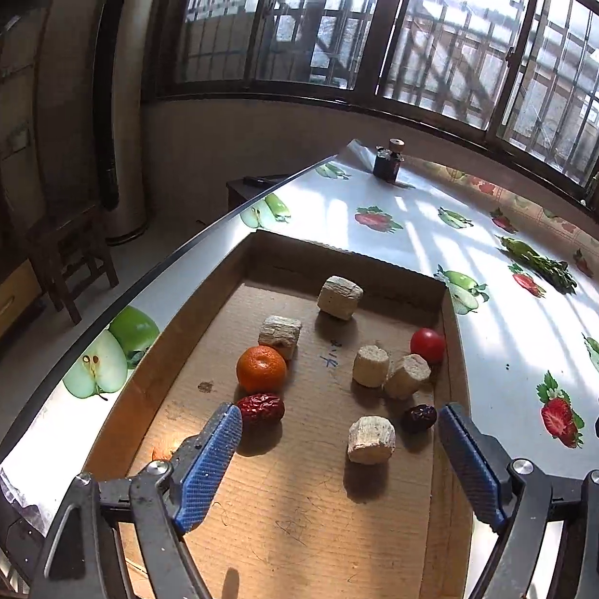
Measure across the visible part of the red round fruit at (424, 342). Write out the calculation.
Physical span ≈ 2.9 cm
Edge pixels: (412, 335), (443, 354)
Span in pixels = √((443 - 412)² + (354 - 335)²) = 36 px
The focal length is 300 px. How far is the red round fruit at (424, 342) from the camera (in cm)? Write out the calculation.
Distance from the camera = focal length · physical span / span in pixels = 300 · 2.9 / 36 = 24.2 cm
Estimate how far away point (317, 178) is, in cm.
48.2
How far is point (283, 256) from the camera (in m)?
0.282
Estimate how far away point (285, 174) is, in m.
1.278
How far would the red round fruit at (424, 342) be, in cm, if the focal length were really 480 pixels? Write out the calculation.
Distance from the camera = focal length · physical span / span in pixels = 480 · 2.9 / 36 = 38.7 cm
